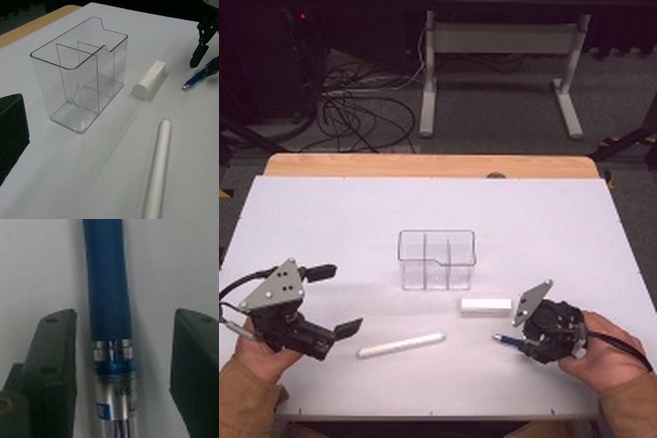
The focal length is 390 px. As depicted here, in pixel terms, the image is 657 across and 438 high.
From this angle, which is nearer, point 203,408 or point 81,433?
point 203,408

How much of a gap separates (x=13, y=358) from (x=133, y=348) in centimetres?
3.6

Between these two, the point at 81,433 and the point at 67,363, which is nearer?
the point at 67,363

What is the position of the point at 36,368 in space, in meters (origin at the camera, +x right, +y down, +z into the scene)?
(-0.013, 0.007, 0.069)

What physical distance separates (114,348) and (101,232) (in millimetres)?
32

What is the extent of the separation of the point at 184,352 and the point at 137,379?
3.5 cm

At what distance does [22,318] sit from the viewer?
4.50 inches

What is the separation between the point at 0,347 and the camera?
0.11 metres

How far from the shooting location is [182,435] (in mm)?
122

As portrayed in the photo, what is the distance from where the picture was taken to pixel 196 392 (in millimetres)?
82

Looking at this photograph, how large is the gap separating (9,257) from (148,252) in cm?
4.2

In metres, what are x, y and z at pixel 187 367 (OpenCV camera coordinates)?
(0.017, 0.008, 0.086)

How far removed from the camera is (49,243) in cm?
11.5

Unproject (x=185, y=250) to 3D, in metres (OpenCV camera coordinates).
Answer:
(0.023, -0.024, 0.121)

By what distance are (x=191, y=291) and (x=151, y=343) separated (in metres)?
0.02

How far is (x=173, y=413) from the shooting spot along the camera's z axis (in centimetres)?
12.2

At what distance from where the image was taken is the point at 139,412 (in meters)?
0.12

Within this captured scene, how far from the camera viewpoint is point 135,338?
0.12 meters

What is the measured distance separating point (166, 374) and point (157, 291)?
2.5 centimetres

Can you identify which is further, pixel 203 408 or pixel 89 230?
pixel 89 230

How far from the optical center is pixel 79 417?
118 mm
